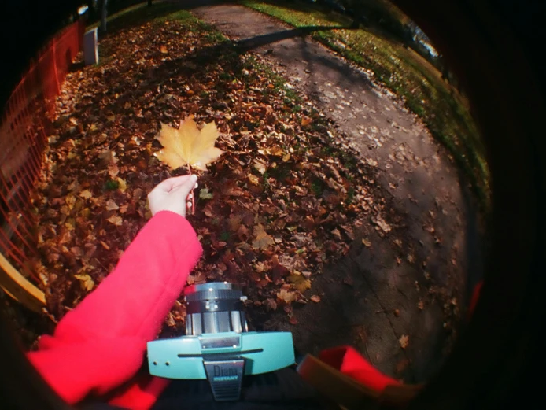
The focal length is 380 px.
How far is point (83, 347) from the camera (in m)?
0.356
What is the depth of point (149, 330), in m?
0.386
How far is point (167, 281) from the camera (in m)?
0.396
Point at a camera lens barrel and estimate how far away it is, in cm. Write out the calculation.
Location: (215, 308)
Opposite edges: (186, 308), (242, 310)
Apparent size = √((242 − 186)² + (310 − 308)²) = 56 px
Actual size ≈ 5.9 cm
Distance from the camera = focal length × actual size ÷ apparent size = 380 × 5.9 ÷ 56 = 40.0 cm
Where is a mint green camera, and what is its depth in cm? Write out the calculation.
Location: (219, 343)
Opposite edges: (147, 343), (292, 346)
Apparent size = √((292 − 147)² + (346 − 343)²) = 145 px
Actual size ≈ 13.8 cm
Distance from the camera = focal length × actual size ÷ apparent size = 380 × 13.8 ÷ 145 = 36.2 cm
